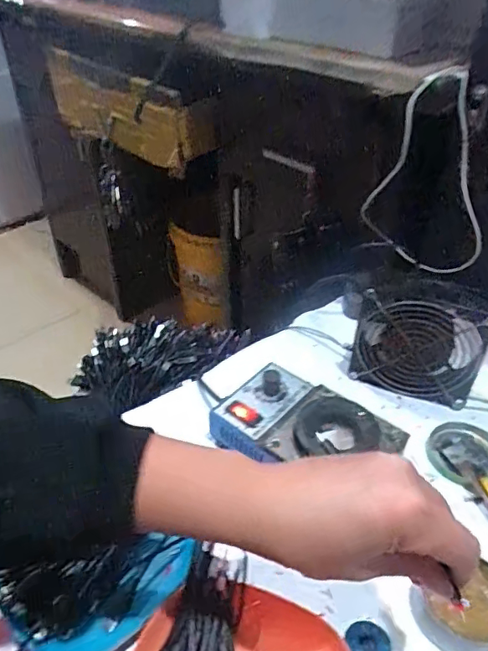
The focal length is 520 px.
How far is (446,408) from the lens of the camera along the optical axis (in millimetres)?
523

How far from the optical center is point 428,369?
0.518 meters

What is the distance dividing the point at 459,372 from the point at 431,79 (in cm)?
28.6

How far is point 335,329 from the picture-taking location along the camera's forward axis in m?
0.650

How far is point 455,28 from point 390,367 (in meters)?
0.391

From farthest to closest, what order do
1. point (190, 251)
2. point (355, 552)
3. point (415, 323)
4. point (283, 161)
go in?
point (190, 251) → point (283, 161) → point (415, 323) → point (355, 552)

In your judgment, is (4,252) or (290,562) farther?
(4,252)

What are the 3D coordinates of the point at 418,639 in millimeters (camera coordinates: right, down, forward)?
(120, 216, 360)

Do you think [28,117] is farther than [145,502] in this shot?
Yes

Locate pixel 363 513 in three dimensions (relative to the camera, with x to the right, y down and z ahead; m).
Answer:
(0.058, 0.091, 0.255)

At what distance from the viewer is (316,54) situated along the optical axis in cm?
58.0

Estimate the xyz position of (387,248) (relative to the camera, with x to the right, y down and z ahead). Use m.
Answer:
(0.172, -0.092, 0.632)

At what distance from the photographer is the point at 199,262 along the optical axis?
4.192 ft

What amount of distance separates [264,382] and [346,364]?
12.7cm

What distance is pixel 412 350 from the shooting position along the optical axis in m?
0.515

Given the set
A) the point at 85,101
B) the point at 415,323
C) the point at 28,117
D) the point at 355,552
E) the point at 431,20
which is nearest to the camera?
the point at 355,552

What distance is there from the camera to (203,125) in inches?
31.56

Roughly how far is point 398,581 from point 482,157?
0.419 m

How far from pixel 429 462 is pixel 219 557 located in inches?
8.70

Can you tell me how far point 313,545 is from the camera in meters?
0.263

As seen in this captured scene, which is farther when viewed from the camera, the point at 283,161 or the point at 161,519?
the point at 283,161

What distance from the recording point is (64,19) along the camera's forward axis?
3.123 feet

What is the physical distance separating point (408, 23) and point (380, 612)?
556 millimetres
